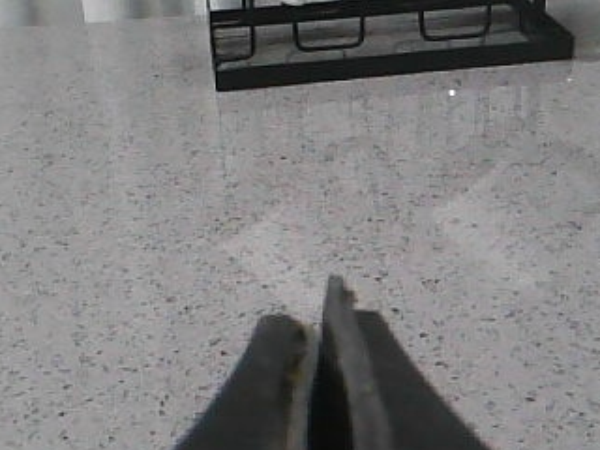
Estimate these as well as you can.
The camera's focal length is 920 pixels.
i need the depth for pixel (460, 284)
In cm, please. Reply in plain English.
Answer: The estimated depth of pixel (460, 284) from the camera is 37.0 centimetres.
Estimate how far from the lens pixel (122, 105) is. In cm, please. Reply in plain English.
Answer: Along the camera's viewing axis, pixel (122, 105) is 55.4 centimetres out.
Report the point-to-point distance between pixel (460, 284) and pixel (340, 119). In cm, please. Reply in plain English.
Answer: The vector from pixel (460, 284) to pixel (340, 119) has a length of 17.7 centimetres.
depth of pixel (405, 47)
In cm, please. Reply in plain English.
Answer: Along the camera's viewing axis, pixel (405, 47) is 59.5 centimetres out.
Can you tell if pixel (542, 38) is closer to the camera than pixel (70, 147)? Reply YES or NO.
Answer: NO
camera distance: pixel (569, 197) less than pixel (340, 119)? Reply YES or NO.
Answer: YES
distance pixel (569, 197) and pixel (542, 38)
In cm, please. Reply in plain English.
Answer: The vector from pixel (569, 197) to pixel (542, 38) has a length of 19.5 centimetres.
